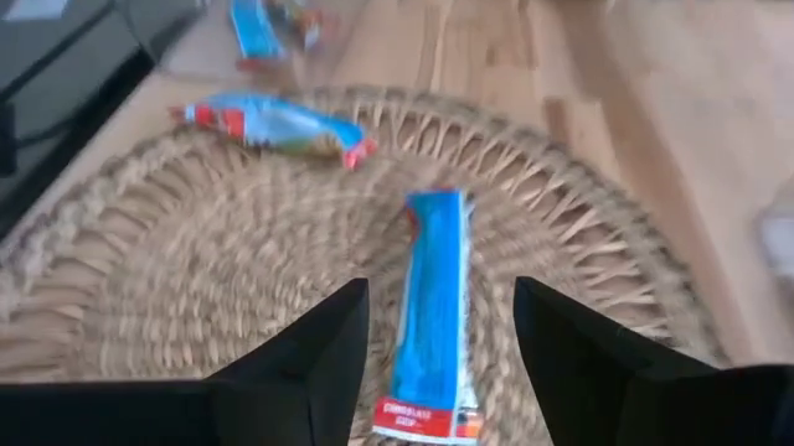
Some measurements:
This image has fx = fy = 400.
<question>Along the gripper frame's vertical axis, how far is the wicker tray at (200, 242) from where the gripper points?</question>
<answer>down by 3.3 cm</answer>
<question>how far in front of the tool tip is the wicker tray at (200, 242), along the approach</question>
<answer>11.1 cm</answer>
